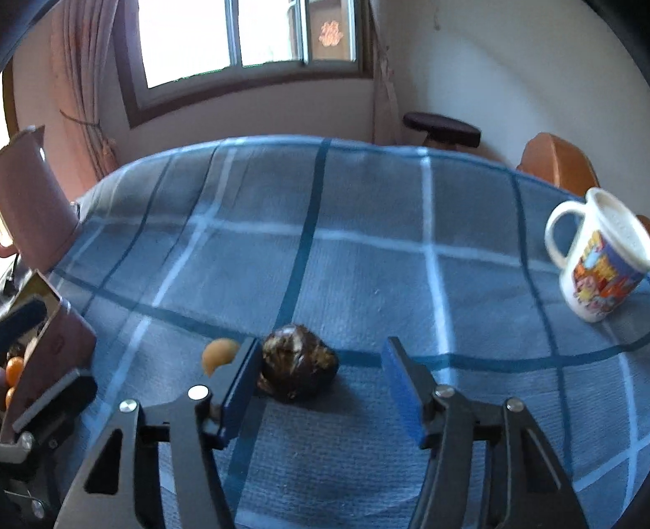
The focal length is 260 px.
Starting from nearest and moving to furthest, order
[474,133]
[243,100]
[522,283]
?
1. [522,283]
2. [243,100]
3. [474,133]

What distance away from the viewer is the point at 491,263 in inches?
7.46

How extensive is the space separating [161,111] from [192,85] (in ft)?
0.727

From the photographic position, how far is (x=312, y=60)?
131.9cm

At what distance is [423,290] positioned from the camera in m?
0.172

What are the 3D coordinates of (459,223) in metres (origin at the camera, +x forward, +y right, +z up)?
(0.206, 0.122, 0.038)

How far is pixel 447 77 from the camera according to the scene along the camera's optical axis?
1.559 metres

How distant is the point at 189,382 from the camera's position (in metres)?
0.125

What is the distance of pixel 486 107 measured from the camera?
1511 mm

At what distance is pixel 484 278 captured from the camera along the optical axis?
179mm

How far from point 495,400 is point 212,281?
21.2cm

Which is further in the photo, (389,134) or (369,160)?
(389,134)

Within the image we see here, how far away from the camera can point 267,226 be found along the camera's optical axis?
221mm

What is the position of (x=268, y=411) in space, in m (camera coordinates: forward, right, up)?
(0.117, -0.030, -0.078)

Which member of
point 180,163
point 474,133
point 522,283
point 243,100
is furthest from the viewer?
point 474,133

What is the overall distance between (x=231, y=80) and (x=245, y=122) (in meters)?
0.261

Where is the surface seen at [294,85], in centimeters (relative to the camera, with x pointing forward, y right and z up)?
(127.0, -18.0, 110.0)

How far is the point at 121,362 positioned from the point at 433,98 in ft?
8.318

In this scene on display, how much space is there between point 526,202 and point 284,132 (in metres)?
1.488

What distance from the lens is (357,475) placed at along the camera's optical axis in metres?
0.090

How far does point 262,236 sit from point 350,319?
0.107 m
